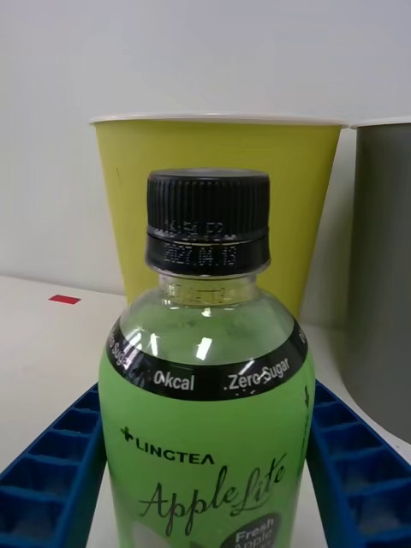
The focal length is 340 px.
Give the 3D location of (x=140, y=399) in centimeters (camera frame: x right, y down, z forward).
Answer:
(-1.7, 3.3, 8.9)

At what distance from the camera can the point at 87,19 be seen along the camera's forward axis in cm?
35.7

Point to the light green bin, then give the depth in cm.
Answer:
(128,197), 22.7 cm

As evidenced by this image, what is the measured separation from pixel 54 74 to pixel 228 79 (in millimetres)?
212

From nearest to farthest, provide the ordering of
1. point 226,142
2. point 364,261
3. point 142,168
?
point 226,142 < point 142,168 < point 364,261

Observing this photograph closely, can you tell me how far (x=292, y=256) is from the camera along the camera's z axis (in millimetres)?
249

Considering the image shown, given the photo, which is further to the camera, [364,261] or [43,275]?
[43,275]

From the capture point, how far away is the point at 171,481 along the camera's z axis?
0.091 meters

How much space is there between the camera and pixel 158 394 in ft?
0.284

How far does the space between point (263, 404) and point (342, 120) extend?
32.4 cm

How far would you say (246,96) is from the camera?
341mm

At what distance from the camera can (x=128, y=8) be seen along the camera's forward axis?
341 millimetres

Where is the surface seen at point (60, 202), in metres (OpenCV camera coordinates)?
(-0.201, -0.101, 0.466)

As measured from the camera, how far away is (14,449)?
24.8cm

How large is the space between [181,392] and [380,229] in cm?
20.3

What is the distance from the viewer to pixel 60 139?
426 millimetres

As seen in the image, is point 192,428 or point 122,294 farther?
point 122,294

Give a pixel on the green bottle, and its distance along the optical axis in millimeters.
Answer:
[206, 446], 86 millimeters

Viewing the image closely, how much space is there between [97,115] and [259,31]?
0.660ft
